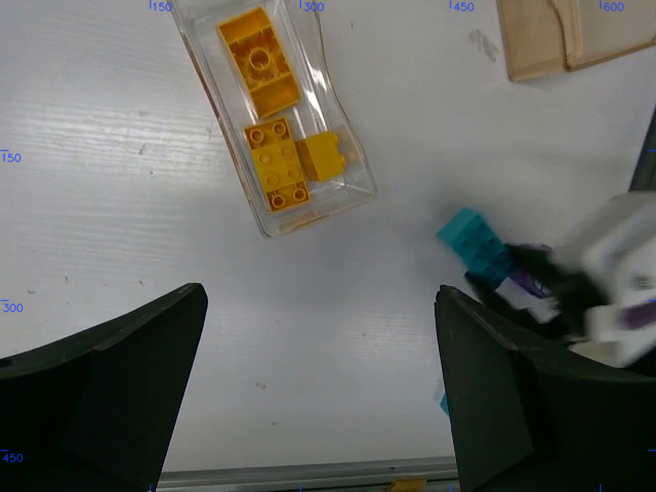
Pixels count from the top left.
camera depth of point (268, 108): 27.1 cm
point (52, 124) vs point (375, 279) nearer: point (52, 124)
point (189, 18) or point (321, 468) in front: point (189, 18)
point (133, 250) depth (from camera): 30.0 cm
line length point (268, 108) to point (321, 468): 32.3 cm
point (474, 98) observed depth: 32.9 cm
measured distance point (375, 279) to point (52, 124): 26.5 cm
